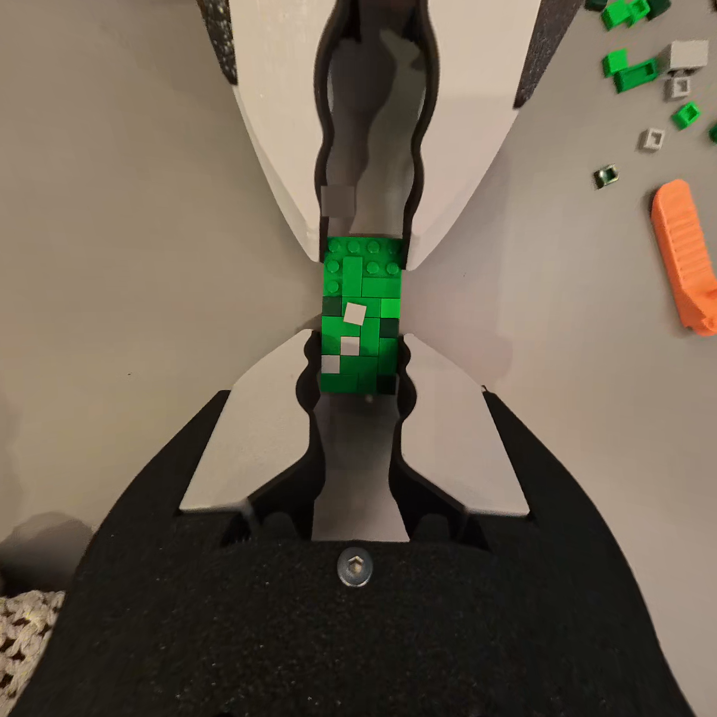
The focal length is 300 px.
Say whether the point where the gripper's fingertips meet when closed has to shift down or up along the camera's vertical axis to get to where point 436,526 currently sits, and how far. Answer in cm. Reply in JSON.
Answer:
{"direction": "down", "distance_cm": 4.2}

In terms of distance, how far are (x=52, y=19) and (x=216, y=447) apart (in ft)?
0.649

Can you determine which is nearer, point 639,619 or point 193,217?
point 639,619

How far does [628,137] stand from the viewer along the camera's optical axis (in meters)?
0.139

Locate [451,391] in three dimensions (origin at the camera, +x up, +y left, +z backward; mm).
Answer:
(-10, -29, -93)

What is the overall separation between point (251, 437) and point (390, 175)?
0.421ft

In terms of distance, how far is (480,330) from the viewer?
0.147 metres

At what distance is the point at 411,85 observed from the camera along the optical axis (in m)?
0.134

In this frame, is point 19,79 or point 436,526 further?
point 19,79

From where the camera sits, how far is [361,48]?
0.132m

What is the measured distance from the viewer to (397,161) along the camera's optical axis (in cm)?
13.8

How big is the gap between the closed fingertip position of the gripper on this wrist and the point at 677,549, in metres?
0.207

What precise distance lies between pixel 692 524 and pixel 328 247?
0.775 feet

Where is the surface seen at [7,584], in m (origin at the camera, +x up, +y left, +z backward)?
(-0.116, 0.180, -0.154)

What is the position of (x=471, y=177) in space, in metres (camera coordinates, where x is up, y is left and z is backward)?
(0.055, -0.034, -0.091)

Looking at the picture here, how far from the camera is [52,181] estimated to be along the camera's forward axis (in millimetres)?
134

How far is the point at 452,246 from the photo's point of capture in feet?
0.468

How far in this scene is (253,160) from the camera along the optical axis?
136 millimetres

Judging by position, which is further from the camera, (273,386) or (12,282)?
(12,282)

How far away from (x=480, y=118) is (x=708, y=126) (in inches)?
5.78

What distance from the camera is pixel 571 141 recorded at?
138 millimetres

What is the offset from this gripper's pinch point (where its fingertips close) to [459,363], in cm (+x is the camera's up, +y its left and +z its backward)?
(-1.2, -5.0, -0.6)

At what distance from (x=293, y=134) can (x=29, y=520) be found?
21.6 cm

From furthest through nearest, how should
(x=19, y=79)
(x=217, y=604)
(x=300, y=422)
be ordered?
(x=19, y=79), (x=300, y=422), (x=217, y=604)

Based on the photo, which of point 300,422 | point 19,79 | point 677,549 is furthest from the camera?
point 677,549

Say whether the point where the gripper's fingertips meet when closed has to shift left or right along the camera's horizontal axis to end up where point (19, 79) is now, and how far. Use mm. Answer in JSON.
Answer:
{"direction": "left", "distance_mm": 146}

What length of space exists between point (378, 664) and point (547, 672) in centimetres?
2.2
